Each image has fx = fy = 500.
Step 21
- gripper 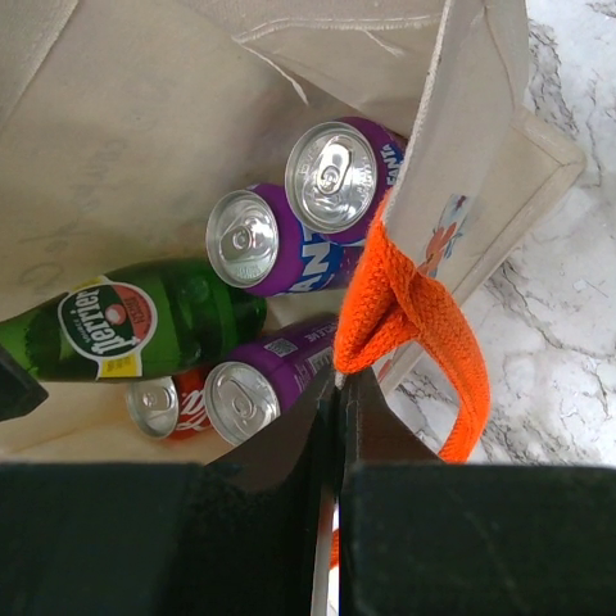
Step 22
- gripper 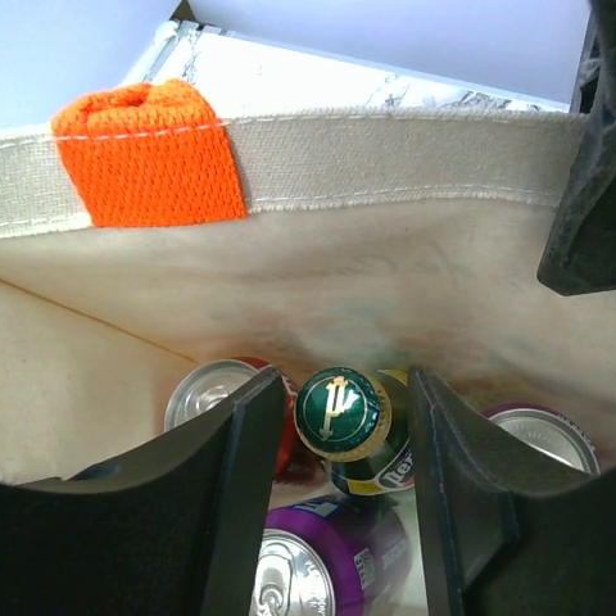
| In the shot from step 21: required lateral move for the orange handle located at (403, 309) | Right. |
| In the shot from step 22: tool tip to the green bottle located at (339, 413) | 0.4 inches. |
